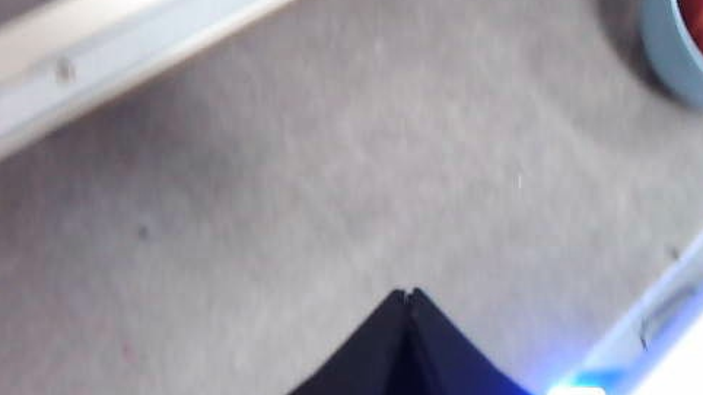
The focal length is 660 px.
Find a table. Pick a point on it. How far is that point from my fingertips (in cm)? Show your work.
Where the fingertips would meet: at (411, 336), depth ≈ 12.3 cm
Table: at (295, 206), depth ≈ 30.7 cm
Forward = object depth - fingertip depth = 30.7 - 12.3 = 18.4 cm
Right of the fingertips ≈ -5.2 cm
Down from the fingertips ≈ -1.6 cm
Total distance = sqrt(forward^2 + right^2 + down^2) = sqrt(18.4^2 + (-5.2)^2 + (-1.6)^2) = 19.2 cm
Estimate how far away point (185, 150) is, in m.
0.297
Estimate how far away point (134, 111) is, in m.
0.294
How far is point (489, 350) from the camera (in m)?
0.321
